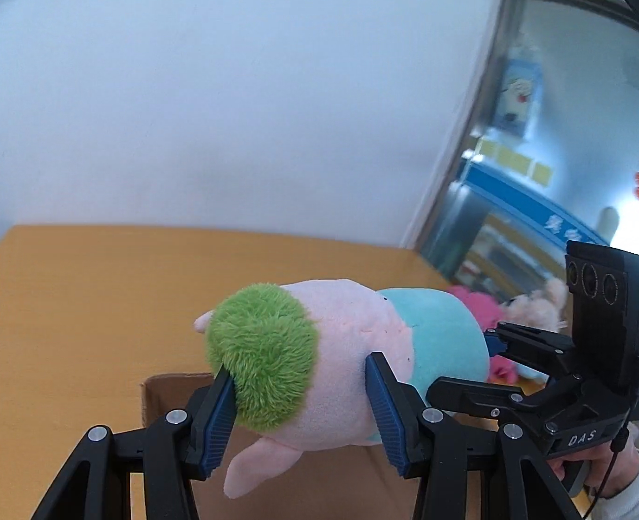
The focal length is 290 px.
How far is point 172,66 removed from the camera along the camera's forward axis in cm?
47.0

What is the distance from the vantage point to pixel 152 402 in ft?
0.750

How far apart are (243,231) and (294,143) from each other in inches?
11.00

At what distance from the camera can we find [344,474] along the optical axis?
0.889 feet

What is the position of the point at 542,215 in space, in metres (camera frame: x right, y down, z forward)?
(0.731, -0.164, 0.716)

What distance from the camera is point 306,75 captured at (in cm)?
61.6

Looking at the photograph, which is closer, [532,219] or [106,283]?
[106,283]

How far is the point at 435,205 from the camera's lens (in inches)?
41.54

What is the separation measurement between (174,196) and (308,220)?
401 mm

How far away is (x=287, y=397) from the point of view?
0.103 metres

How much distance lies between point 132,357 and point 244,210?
0.514 metres

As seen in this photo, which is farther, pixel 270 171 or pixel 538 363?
pixel 270 171

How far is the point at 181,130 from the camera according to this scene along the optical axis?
565mm

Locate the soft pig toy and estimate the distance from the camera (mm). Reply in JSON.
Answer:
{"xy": [343, 349], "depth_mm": 112}

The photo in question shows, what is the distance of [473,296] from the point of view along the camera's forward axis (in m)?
0.693

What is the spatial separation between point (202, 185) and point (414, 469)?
72.9cm

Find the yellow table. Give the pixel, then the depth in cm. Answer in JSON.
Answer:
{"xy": [74, 288], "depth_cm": 36.7}

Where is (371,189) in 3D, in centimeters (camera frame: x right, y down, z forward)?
(16.9, -22.8, 89.5)

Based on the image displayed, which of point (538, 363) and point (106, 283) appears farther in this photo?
point (106, 283)

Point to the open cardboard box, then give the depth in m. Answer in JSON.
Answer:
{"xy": [176, 381], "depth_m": 0.244}
